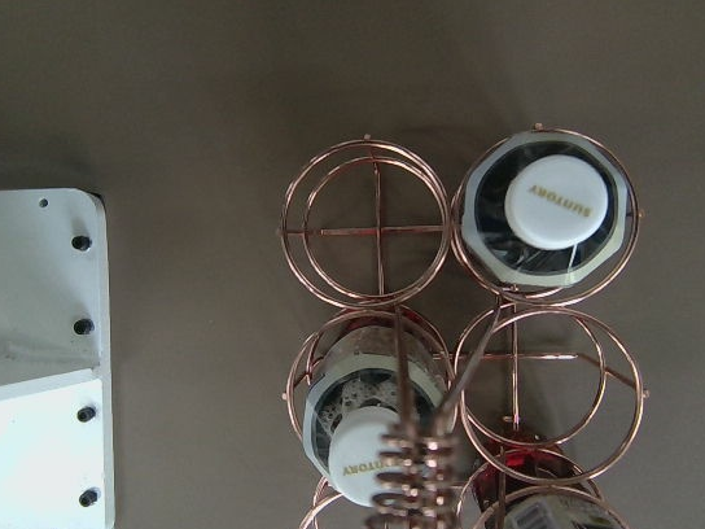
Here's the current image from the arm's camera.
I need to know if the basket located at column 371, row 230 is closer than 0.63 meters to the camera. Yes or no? Yes
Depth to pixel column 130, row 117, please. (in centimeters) Roughly 43.5 centimeters
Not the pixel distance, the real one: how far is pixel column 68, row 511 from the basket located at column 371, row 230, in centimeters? Roughly 30.3 centimeters
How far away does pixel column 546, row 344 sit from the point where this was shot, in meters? Roughly 0.412 meters
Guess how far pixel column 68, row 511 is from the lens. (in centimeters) Roughly 43.5 centimeters
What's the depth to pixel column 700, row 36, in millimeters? Roughly 400 millimeters
